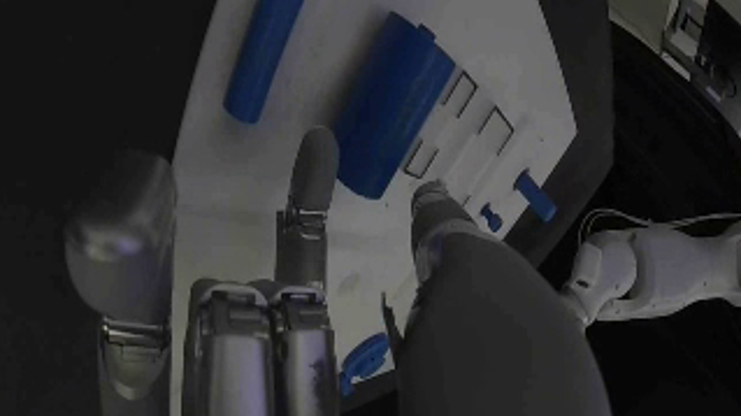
I'm trying to tell which is farther from the camera, the slim rod at column 268, row 31 or the fatter cylinder at column 396, row 89. Answer in a sentence. When the slim rod at column 268, row 31 and the fatter cylinder at column 396, row 89 are compared by camera distance, the farther is the fatter cylinder.
How wide do my fingers need to spread to hold the fatter cylinder at column 396, row 89? Answer in a sentence. The breadth of the fatter cylinder at column 396, row 89 is about 1.2 inches.
